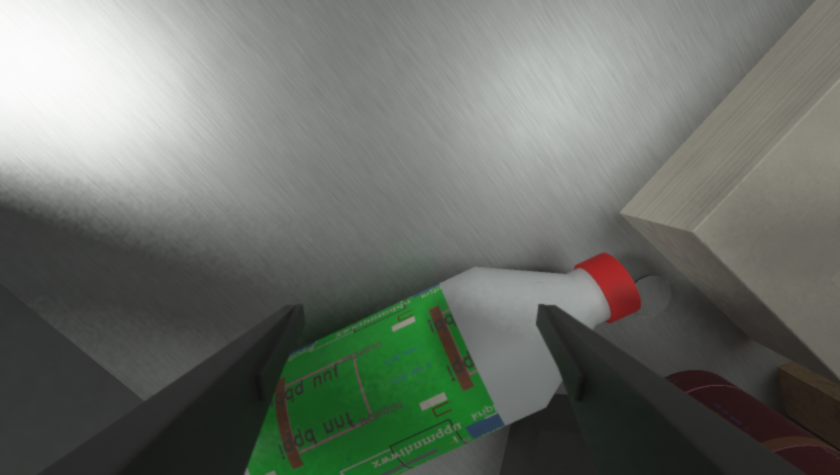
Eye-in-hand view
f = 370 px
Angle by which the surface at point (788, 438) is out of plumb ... 1°
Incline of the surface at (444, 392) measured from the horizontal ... 15°
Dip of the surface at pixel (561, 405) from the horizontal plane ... 90°
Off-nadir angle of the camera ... 14°
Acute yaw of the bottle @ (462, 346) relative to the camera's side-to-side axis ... 25°
